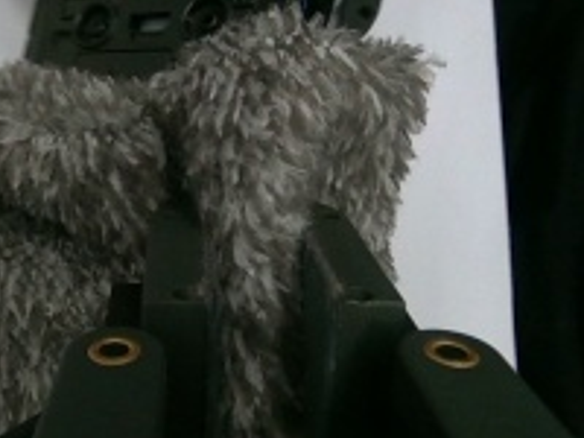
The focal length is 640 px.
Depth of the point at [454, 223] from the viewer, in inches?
7.0 inches
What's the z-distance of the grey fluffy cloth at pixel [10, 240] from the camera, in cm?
10.1 centimetres
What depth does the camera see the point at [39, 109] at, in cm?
10.4 centimetres
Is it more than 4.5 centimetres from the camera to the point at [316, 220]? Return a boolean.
True
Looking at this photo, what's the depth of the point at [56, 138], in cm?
9.8 centimetres
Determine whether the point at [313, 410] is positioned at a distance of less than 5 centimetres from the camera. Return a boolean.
False
